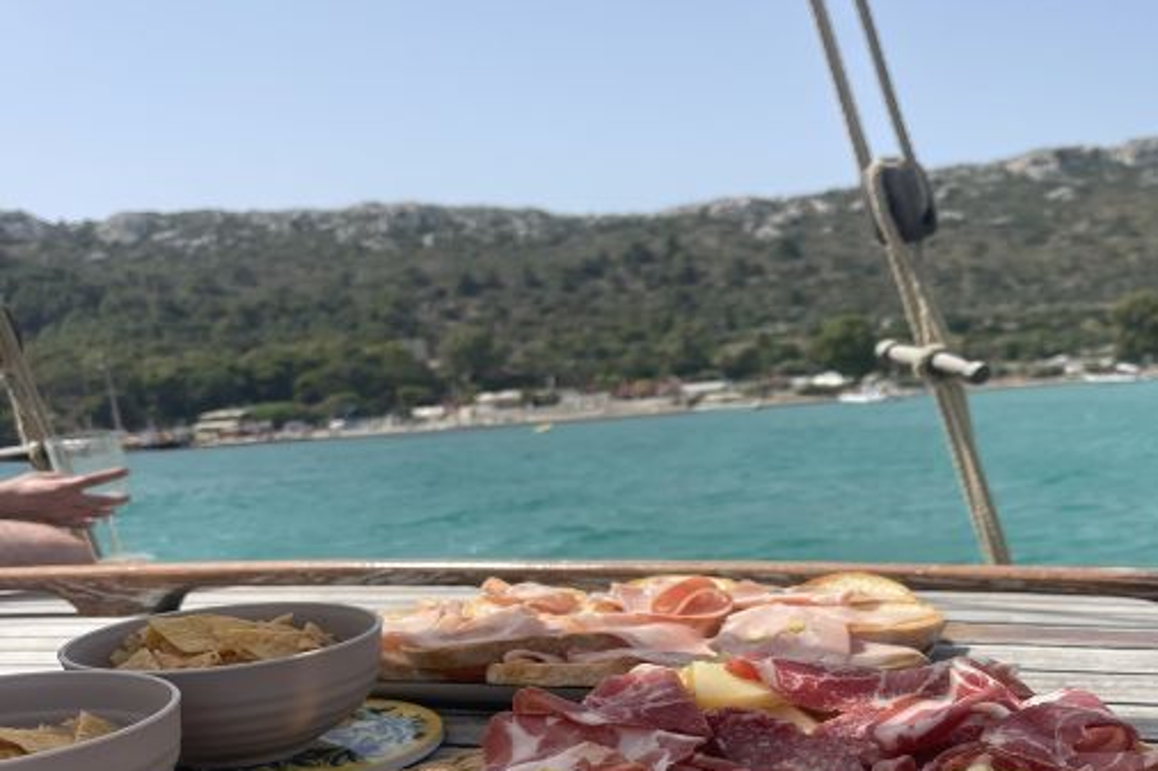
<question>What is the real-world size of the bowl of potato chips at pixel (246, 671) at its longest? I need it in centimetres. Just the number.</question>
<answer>13.3</answer>
